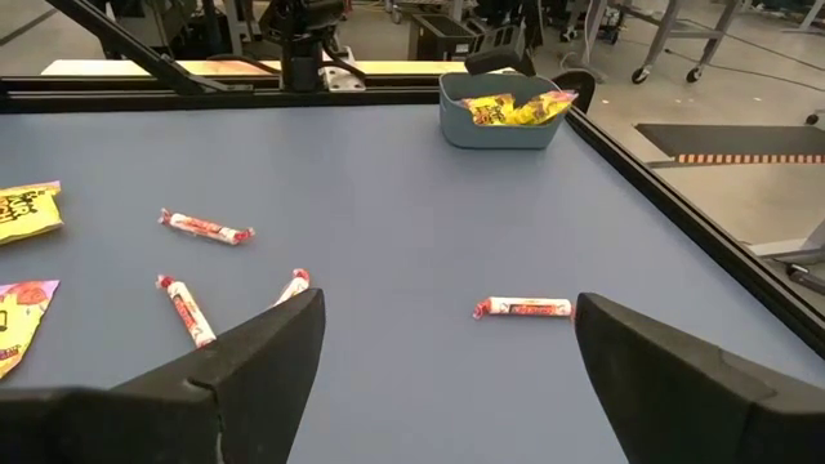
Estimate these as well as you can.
1. Someone faces the lens and wants the yellow candy packet at (x=494, y=110). Starting from the square yellow sour-candy packet at (x=30, y=214), which way should they reach, their left or right?
left
2. If the camera image is displayed rotated a half-turn, which side, right or left, would the square yellow sour-candy packet at (x=30, y=214) be on relative to the yellow candy packet at (x=494, y=110)?
right
